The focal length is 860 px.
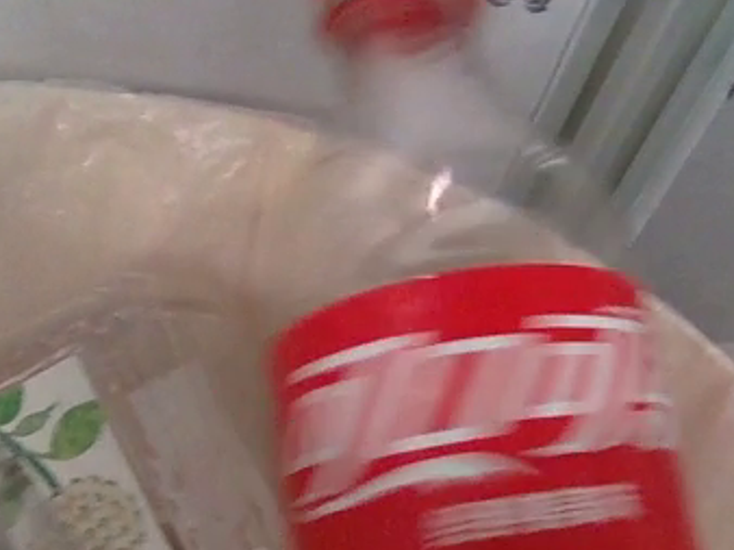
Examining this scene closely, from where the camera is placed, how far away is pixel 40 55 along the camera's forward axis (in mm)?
231

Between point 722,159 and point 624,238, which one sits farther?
point 624,238

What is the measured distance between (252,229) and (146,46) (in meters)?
0.080

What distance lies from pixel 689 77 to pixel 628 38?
21mm

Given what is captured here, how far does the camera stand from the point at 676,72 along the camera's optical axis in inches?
10.02

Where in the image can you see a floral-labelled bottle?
(100, 529)

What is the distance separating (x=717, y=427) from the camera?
0.526ft

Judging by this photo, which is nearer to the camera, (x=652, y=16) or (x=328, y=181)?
(x=328, y=181)

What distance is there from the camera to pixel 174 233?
0.188 m

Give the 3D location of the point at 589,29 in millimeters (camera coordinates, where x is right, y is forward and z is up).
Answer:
(67, 265, 74)

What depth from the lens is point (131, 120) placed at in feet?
0.565

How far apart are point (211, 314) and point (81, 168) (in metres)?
0.043

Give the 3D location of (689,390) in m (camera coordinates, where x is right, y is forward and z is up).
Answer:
(0.063, 0.164, -0.022)

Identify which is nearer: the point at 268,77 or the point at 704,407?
the point at 704,407

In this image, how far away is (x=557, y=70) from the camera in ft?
0.909

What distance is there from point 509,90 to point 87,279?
0.152m

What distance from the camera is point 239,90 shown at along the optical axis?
0.254m

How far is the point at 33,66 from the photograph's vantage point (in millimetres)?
232
